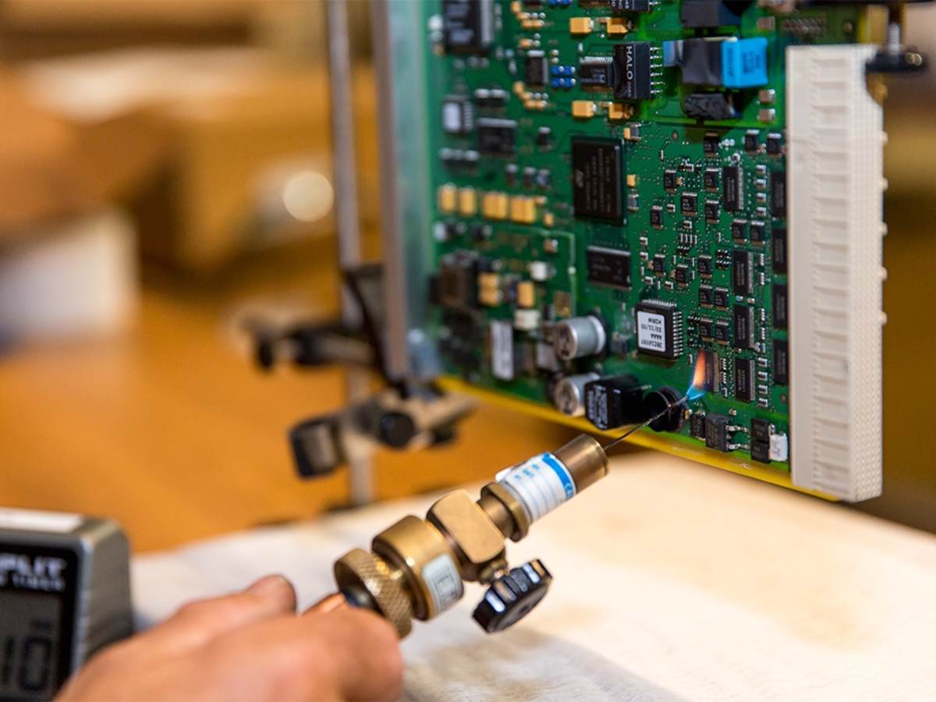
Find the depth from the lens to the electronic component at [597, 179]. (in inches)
Its depth is about 20.0 inches.
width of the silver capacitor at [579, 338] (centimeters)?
It's about 1.0 centimeters across.
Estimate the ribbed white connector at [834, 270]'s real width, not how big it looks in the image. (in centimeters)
Around 2.0 centimeters across.
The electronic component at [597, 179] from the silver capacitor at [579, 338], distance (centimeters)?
I get 4.0 centimeters.
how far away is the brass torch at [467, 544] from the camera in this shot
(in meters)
About 0.468 meters.
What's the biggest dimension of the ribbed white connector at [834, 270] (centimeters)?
Approximately 9.9 centimeters.
